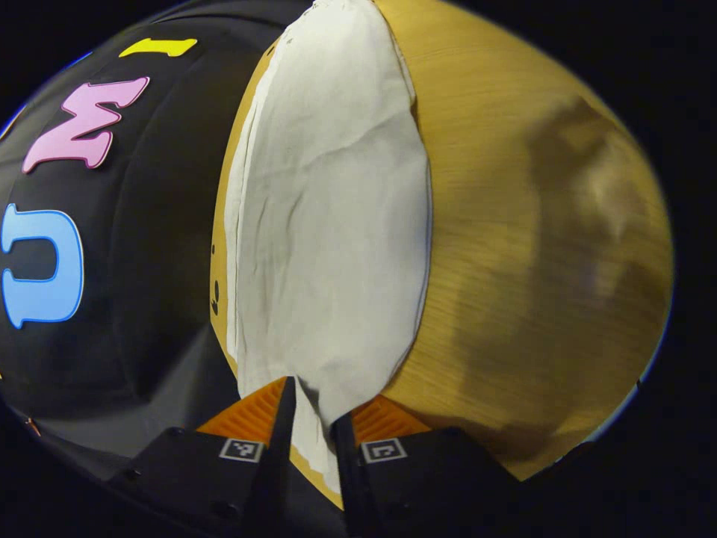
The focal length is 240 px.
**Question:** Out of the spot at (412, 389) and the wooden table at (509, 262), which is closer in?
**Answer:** The wooden table at (509, 262)

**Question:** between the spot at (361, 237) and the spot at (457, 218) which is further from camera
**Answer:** The spot at (361, 237)

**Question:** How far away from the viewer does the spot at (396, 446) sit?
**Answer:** 65 mm

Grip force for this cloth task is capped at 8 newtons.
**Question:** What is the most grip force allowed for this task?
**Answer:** 8 newtons

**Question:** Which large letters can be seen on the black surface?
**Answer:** U, M and I

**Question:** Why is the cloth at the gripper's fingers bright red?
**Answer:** The cloth isn't red; it is a whitish grey.

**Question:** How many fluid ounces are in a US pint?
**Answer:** There are 16 US fluid ounces in a US pint.

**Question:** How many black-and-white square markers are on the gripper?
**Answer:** Two

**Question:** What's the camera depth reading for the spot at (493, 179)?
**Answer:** 76 mm

